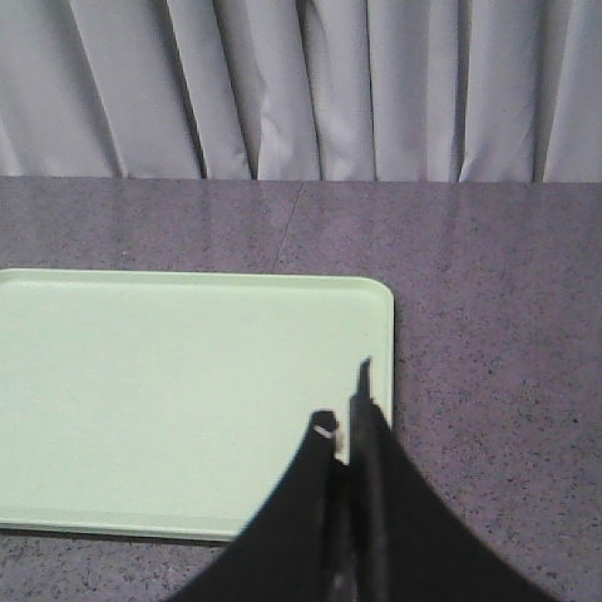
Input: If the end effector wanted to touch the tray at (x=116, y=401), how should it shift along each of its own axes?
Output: 157 millimeters left, 155 millimeters down, 275 millimeters forward
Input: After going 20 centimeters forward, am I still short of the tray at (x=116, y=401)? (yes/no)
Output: yes
